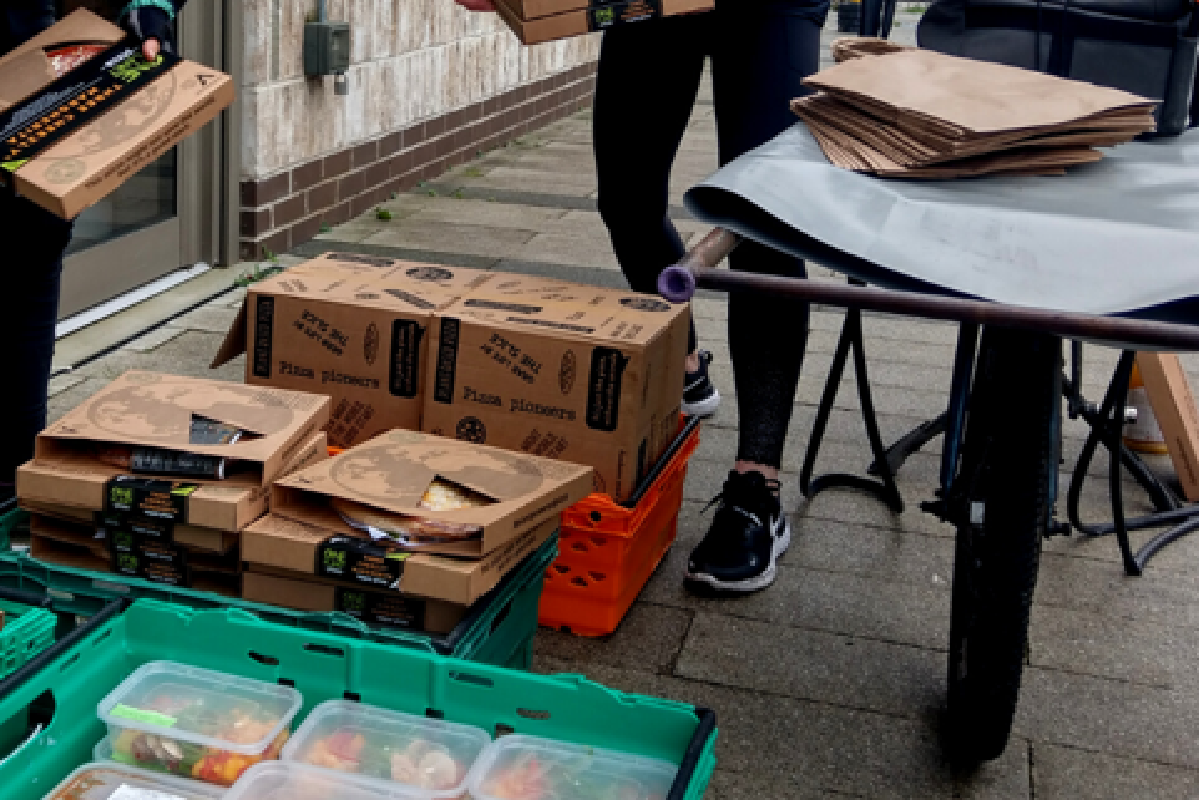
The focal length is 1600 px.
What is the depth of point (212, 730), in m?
2.22
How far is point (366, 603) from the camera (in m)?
2.52
